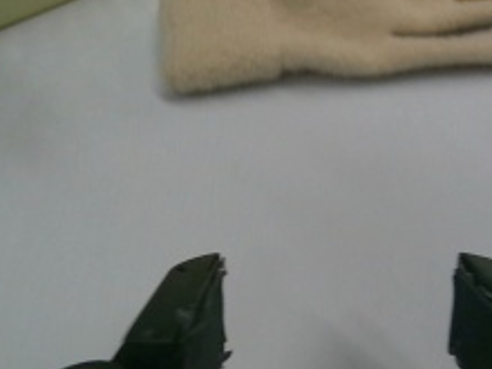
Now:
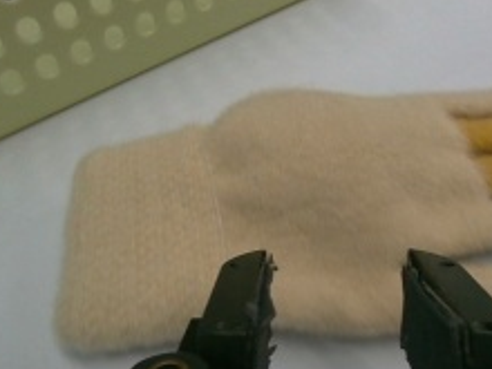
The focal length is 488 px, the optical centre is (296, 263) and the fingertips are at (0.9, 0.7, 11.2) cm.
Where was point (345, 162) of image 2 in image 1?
out of view
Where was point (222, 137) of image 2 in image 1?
out of view
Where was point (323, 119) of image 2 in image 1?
out of view
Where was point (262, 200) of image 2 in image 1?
out of view
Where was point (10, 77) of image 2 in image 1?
out of view
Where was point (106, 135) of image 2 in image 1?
out of view
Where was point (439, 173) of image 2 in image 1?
out of view
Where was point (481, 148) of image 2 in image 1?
out of view
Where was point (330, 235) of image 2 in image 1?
[345, 14]
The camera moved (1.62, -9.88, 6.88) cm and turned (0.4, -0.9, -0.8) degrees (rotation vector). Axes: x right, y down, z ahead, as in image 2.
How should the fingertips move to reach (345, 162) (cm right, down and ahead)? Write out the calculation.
Match in image 1: out of view, so can't triangulate
Depth ~ 14.7 cm
Right of the camera = (x - centre x) * depth / focal length = (345 - 296) * 14.7 / 488 = 1.5 cm
Down from the camera = (y - centre y) * depth / focal length = (162 - 263) * 14.7 / 488 = -3.0 cm
From the fingertips = (right, down, depth) - fingertips = (1.5, -3.0, 14.7) - (0.9, 0.7, 11.2) = (0.6, -3.7, 3.5) cm
Between the fingers? no
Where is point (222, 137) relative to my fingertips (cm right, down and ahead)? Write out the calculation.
Match in image 1: out of view, so can't triangulate
Depth ~ 15.4 cm
Right of the camera = (x - centre x) * depth / focal length = (222 - 296) * 15.4 / 488 = -2.3 cm
Down from the camera = (y - centre y) * depth / focal length = (137 - 263) * 15.4 / 488 = -4.0 cm
From the fingertips = (right, down, depth) - fingertips = (-2.3, -4.0, 15.4) - (0.9, 0.7, 11.2) = (-3.2, -4.7, 4.2) cm
Between the fingers? no
